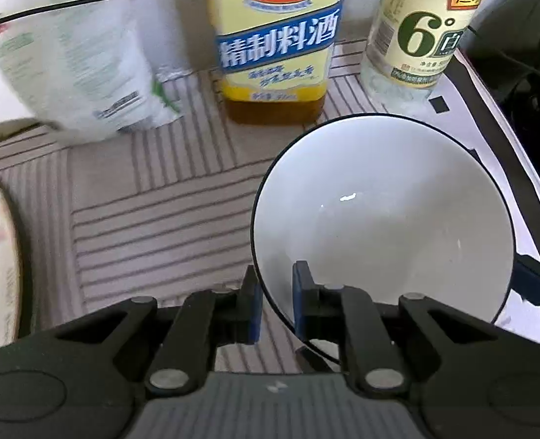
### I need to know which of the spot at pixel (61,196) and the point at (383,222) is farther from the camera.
In terms of distance to the camera, between the spot at pixel (61,196) and the point at (383,222) the larger belongs to the spot at pixel (61,196).

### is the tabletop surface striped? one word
Yes

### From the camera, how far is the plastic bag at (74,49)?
The depth of the plastic bag at (74,49) is 17.8 cm.

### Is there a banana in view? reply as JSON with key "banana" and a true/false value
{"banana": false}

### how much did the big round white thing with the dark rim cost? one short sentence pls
I can't tell its price from a photo.

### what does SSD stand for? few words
Solid-state drive

